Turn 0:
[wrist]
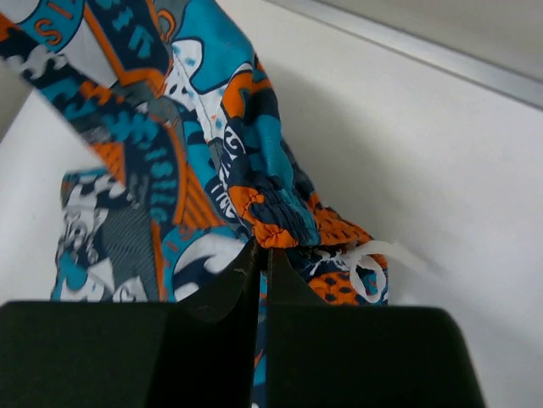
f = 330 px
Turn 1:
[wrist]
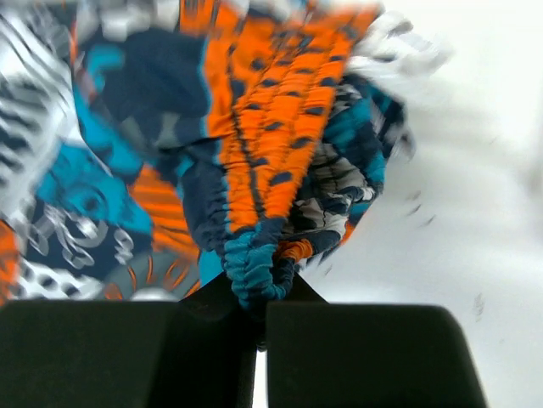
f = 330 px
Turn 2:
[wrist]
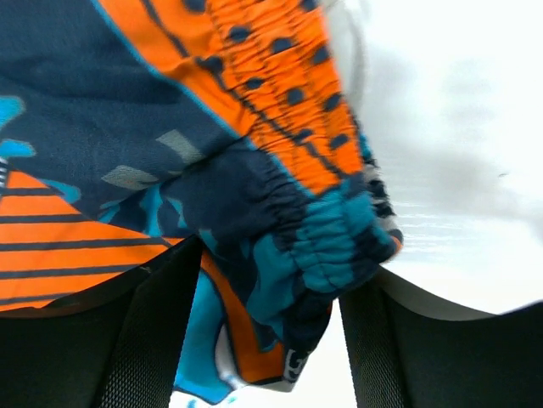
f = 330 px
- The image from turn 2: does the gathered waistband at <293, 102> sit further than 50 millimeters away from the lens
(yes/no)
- Yes.
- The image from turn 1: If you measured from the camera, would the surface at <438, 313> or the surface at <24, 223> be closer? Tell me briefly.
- The surface at <438, 313> is nearer the lens.
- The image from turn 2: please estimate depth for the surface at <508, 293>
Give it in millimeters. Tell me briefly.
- Its depth is about 168 millimeters.
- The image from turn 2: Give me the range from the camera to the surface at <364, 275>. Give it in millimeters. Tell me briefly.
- It's about 93 millimeters away.
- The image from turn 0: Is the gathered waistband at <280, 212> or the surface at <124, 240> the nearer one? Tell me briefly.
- The gathered waistband at <280, 212> is nearer.
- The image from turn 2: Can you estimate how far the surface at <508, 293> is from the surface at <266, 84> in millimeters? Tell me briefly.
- ~161 millimeters
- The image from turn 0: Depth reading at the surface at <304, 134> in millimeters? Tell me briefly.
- 381 millimeters.
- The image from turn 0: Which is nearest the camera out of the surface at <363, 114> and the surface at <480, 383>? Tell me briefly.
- It's the surface at <480, 383>.
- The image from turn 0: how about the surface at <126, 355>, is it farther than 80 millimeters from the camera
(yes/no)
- No.
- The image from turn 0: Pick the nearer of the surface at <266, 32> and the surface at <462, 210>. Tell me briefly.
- The surface at <462, 210> is nearer.
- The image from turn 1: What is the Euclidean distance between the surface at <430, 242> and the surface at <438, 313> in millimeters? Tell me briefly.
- 248 millimeters
